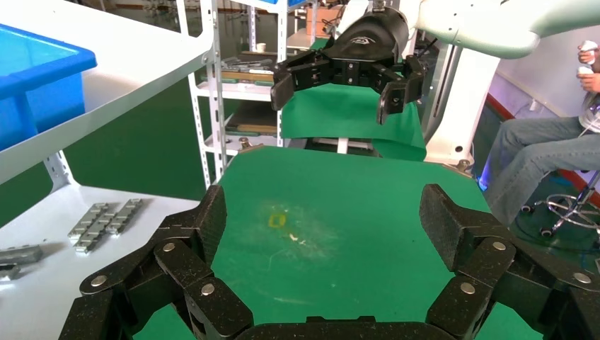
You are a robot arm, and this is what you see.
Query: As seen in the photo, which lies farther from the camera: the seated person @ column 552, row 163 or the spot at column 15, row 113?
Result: the seated person @ column 552, row 163
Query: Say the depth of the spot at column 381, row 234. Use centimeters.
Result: approximately 54.8 cm
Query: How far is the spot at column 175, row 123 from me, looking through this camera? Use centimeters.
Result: approximately 237.3 cm
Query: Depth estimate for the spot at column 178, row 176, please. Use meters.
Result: approximately 1.829 m
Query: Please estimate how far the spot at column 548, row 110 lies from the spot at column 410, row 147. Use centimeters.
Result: approximately 178.8 cm
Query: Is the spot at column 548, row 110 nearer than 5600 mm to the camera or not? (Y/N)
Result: Y
